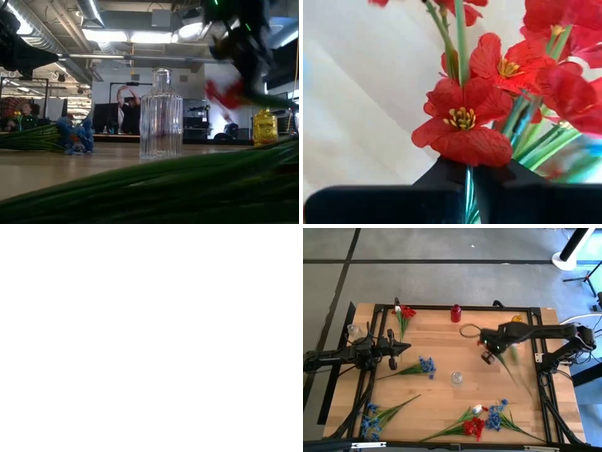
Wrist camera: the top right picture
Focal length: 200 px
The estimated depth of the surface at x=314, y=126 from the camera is 9.8 inches.
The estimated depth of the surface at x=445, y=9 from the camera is 8.9 inches.
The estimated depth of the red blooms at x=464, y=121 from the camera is 3.5 inches.
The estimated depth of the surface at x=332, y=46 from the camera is 9.1 inches.
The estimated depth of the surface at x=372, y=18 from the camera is 8.9 inches.
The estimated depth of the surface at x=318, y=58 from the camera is 9.2 inches.
